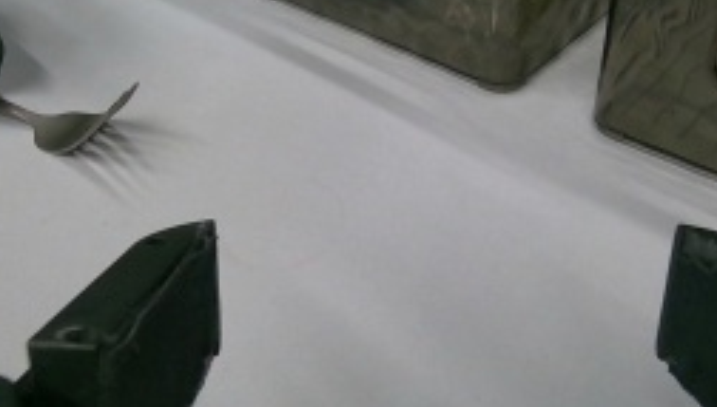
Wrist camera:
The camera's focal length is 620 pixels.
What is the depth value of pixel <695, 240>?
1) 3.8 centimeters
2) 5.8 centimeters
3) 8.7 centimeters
3
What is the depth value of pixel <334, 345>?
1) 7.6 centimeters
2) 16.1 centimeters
2
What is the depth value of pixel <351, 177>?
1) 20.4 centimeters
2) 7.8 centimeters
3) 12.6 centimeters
1
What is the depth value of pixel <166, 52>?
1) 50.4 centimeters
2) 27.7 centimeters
2
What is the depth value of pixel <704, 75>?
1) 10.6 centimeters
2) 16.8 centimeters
2
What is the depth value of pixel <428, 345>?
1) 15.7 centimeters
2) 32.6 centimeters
1
